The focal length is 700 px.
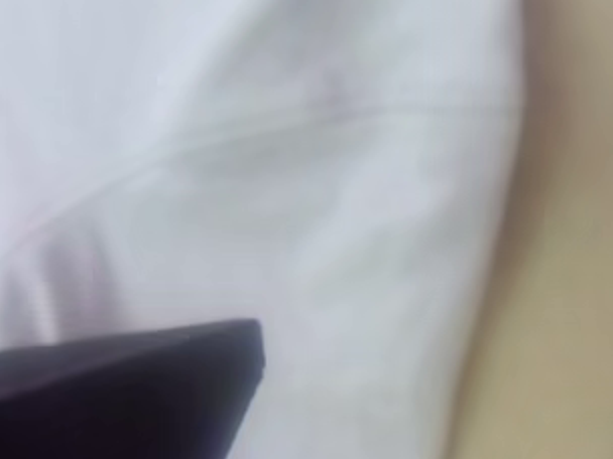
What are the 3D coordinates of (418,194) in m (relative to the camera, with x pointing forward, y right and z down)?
(0.163, 0.026, -0.008)

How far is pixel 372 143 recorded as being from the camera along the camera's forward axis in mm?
164

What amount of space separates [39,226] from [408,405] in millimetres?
135

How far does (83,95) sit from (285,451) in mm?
123

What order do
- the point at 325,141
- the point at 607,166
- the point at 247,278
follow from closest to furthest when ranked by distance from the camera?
the point at 607,166
the point at 325,141
the point at 247,278

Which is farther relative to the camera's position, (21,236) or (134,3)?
(21,236)

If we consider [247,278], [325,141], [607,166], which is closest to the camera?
[607,166]

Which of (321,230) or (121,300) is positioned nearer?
(321,230)

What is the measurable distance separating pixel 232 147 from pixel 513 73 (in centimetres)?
7.6

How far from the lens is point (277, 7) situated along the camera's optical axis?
0.16 m

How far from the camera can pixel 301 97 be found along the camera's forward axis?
0.554ft

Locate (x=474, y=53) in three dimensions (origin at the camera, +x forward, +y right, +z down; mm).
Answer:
(146, 36, -39)

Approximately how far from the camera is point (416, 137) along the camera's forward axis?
15.8 cm

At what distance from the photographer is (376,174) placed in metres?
0.17

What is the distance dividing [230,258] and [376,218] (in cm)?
4.7

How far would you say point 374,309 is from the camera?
17.7cm

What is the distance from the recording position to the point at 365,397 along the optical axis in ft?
0.61

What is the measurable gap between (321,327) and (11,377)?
127 mm

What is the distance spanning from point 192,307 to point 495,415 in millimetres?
92

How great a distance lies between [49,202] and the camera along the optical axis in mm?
221

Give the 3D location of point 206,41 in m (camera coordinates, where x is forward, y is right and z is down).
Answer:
(0.176, -0.027, -0.048)

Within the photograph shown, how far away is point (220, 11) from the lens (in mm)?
171

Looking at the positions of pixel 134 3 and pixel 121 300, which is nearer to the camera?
pixel 134 3
